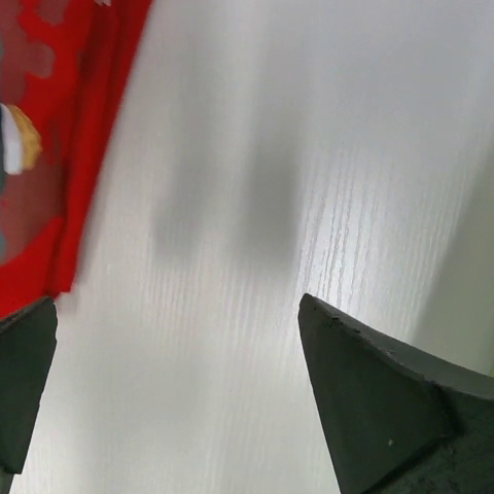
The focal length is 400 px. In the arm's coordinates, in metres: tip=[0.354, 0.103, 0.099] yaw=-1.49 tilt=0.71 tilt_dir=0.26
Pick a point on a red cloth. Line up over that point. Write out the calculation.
Red cloth: at (105, 36)
Going straight down, the gripper lands at: (202, 260)
Error right in the image ≈ -0.048 m
Error up in the image ≈ 0.114 m
Image right, in the arm's axes = (cos(yaw), sin(yaw)) = (cos(-1.49), sin(-1.49)) = (0.081, -0.997)
Image up, in the arm's axes = (-sin(yaw), cos(yaw)) = (0.997, 0.081)
Move = error right × image right + error up × image up = -0.048 × (0.081, -0.997) + 0.114 × (0.997, 0.081) = (0.110, 0.057) m
Goal = tip + move = (0.354, 0.103) + (0.110, 0.057) = (0.464, 0.160) m
Distance to move = √(0.110² + 0.057²) = 0.124 m
Lined up before the move (within 0.02 m)? 0.124 ≥ 0.02, so no
